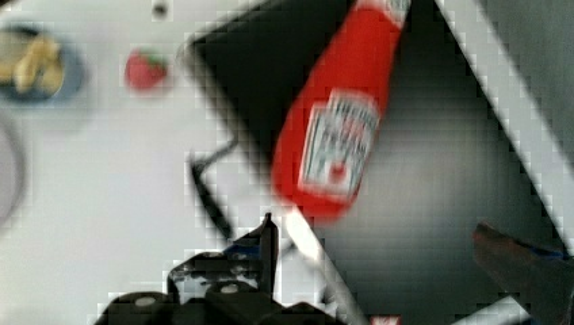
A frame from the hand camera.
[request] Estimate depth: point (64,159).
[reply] About 0.544 m from the camera.
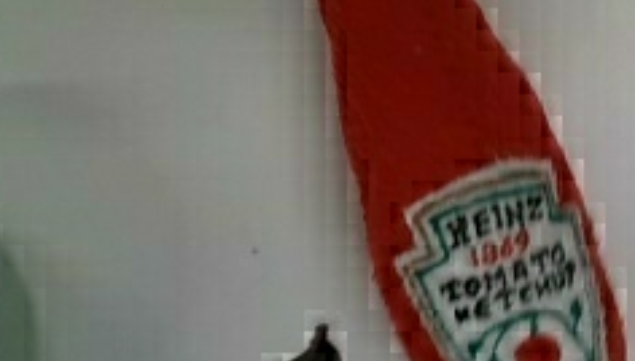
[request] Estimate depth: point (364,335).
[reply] About 0.279 m from the camera.
